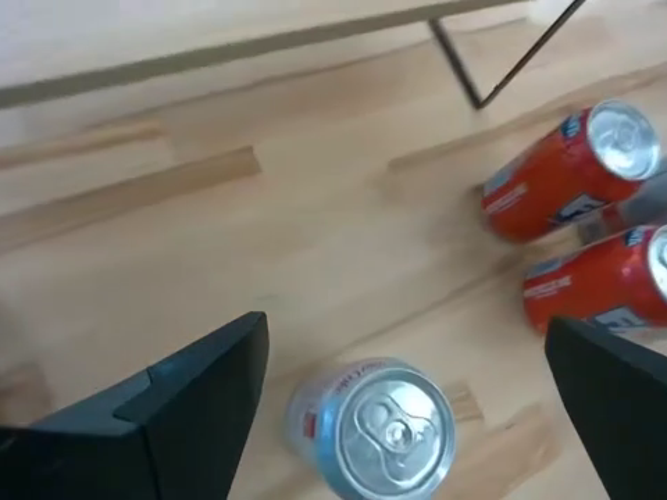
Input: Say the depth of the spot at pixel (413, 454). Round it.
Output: 19 cm
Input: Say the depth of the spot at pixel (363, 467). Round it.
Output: 18 cm
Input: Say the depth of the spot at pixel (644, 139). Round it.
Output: 26 cm
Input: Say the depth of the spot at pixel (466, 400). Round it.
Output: 32 cm
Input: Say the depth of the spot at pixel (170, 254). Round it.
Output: 31 cm
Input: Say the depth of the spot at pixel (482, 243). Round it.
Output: 36 cm
